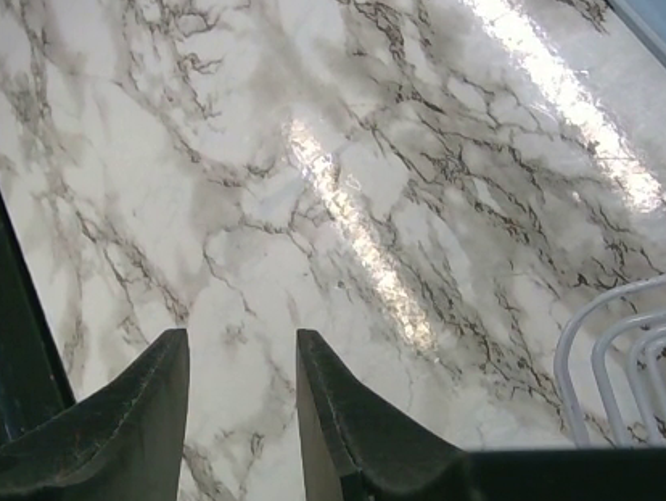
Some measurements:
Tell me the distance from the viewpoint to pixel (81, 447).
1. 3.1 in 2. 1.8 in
1
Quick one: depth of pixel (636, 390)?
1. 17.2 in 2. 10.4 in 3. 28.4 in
2
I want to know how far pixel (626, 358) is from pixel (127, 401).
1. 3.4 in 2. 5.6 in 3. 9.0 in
3
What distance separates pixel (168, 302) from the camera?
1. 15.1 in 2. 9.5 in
1
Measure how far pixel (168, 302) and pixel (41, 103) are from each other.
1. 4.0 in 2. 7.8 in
2
